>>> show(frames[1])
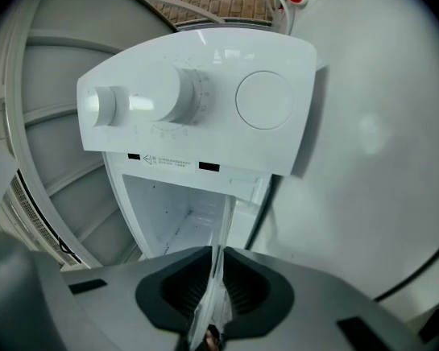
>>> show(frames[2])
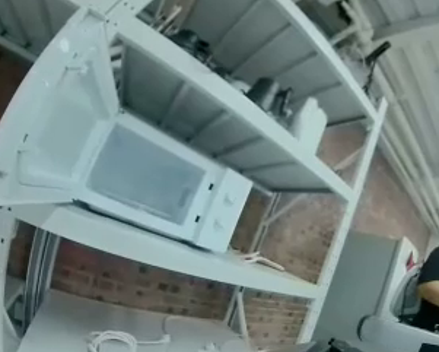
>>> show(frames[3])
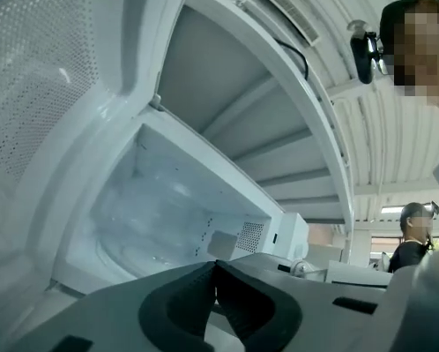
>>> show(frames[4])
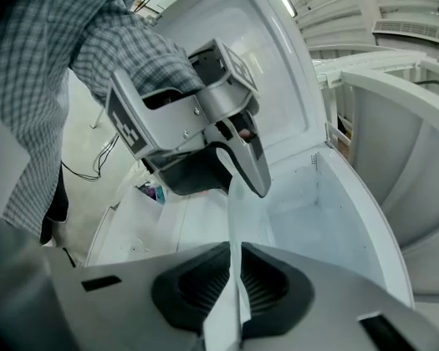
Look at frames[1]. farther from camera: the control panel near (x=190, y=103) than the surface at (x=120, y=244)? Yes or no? no
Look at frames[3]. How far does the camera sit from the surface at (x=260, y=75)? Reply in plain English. The depth is 20.7 centimetres.
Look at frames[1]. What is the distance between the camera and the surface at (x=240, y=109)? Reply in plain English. I'd say 7.2 centimetres.
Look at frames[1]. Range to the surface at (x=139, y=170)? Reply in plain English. 14.8 centimetres.
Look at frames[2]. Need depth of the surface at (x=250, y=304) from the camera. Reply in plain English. I'd estimate 131.3 centimetres.
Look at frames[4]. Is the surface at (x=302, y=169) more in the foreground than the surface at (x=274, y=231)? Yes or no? yes
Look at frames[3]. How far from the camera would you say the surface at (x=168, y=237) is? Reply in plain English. It's 35.8 centimetres away.
